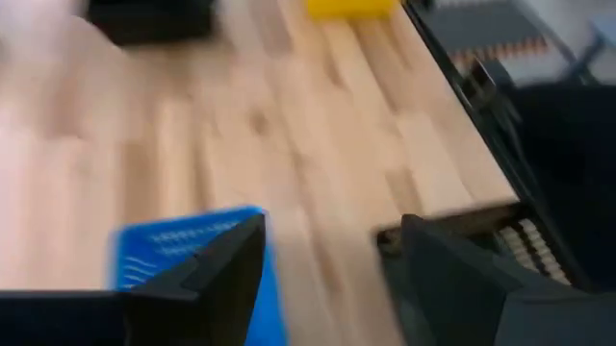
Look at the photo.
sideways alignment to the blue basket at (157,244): 4.9 in left
